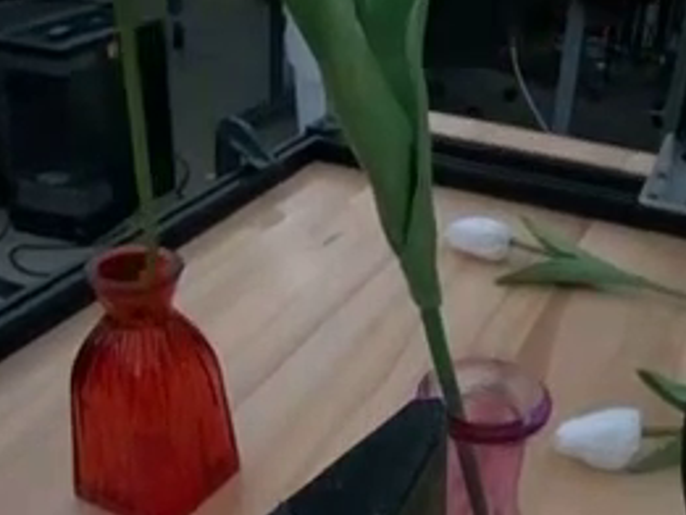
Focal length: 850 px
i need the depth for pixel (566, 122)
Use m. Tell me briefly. Along the camera's viewing axis, pixel (566, 122) is 2.866 m out.
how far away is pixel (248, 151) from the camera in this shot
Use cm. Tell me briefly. Pixel (248, 151) has a depth from the camera of 70.0 cm.
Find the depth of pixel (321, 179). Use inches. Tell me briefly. The depth of pixel (321, 179) is 28.7 in.
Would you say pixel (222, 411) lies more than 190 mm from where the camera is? Yes
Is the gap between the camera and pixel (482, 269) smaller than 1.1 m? Yes
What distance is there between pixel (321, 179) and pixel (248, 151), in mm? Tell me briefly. From pixel (321, 179) to pixel (248, 151) it is 66 mm.
